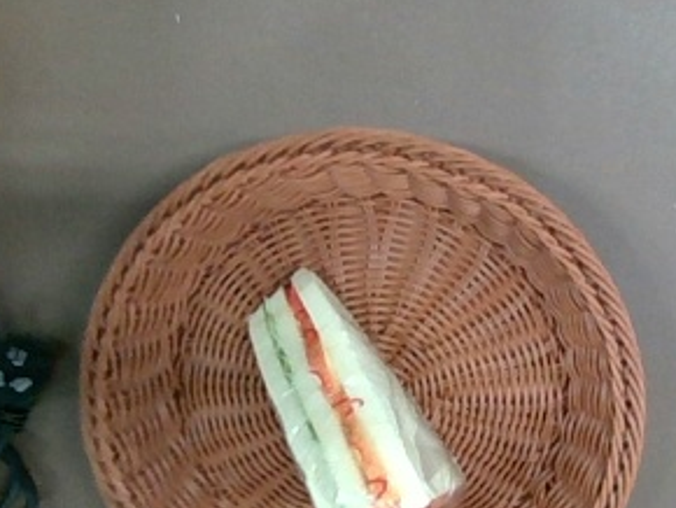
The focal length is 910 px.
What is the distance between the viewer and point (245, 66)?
0.50 metres

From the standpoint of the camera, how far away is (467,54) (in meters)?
0.48

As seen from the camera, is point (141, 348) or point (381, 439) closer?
point (381, 439)

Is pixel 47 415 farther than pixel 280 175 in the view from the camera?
Yes

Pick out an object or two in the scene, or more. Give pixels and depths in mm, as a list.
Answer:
- basket (173, 285): 498 mm
- sandwich (350, 418): 426 mm

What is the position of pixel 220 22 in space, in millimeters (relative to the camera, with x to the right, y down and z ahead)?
(-60, -122, 495)

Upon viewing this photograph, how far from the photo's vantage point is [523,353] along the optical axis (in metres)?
0.49

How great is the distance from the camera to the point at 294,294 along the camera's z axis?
47.5 centimetres

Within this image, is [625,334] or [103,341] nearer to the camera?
[625,334]

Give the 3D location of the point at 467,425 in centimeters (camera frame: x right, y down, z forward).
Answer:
(7.3, 9.7, 50.1)

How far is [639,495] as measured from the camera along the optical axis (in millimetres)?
510

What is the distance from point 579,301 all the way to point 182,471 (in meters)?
0.24

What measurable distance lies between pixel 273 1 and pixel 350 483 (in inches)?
9.95

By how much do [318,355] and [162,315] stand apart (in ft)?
0.33

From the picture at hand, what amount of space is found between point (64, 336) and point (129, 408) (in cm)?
6.9

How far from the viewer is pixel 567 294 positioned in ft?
1.49

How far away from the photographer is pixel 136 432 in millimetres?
507

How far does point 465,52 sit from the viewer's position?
0.48m
